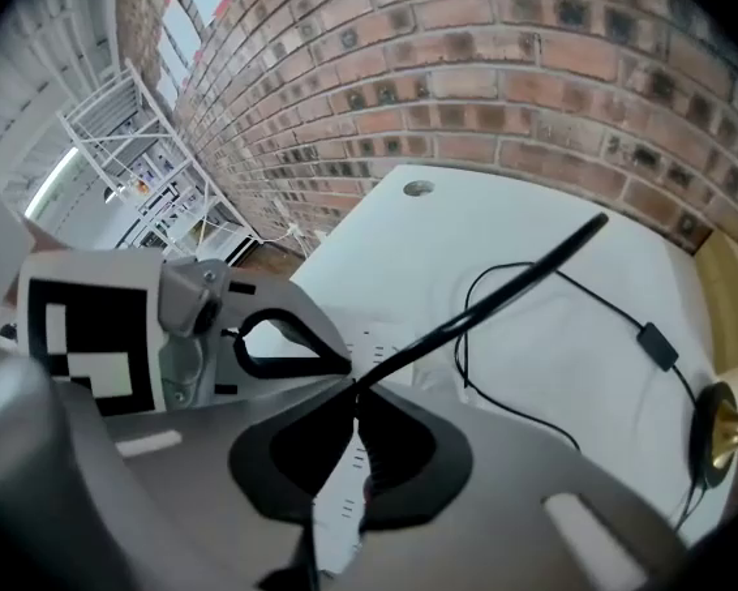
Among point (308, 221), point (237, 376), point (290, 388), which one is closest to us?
point (237, 376)

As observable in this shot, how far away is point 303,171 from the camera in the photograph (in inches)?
23.79

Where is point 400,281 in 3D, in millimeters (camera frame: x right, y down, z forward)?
(40, -18, 241)

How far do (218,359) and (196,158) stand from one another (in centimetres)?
187.0

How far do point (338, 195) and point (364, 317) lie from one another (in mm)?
544

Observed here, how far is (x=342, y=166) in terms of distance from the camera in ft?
1.634

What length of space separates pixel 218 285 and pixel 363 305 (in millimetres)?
167

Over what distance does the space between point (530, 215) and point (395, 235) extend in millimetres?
211

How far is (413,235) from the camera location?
27.4cm

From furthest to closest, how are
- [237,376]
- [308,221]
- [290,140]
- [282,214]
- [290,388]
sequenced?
[282,214], [308,221], [290,140], [290,388], [237,376]

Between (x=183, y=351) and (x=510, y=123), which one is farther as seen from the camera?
(x=510, y=123)

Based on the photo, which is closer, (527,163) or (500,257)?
(500,257)

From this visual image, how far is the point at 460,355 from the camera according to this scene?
17.9cm

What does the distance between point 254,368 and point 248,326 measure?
0.028 meters

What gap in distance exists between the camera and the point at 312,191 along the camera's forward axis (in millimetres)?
674

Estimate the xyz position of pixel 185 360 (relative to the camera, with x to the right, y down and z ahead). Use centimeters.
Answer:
(-9.1, 3.5, 7.5)

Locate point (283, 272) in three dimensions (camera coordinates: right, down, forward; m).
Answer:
(-0.675, -0.181, 1.469)

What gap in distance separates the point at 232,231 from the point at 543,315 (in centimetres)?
238.6

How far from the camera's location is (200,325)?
0.074 meters

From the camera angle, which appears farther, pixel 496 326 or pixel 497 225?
pixel 497 225

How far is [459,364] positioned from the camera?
0.174m

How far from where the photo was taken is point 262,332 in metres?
0.257

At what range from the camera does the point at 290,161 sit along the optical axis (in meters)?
0.585
